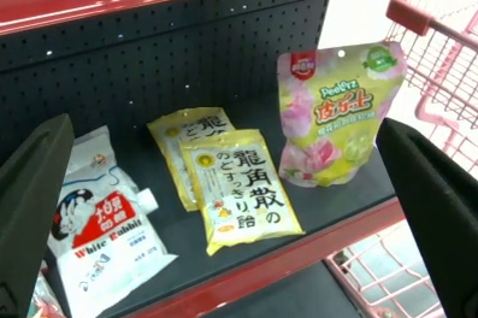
Since the cart seen at (476, 18) won't move, the yellow candy bag seen at (248, 213) must go to the right in the image to meet it.
The way the cart seen at (476, 18) must go, vertically in the frame, to land at the yellow candy bag seen at (248, 213) is down.
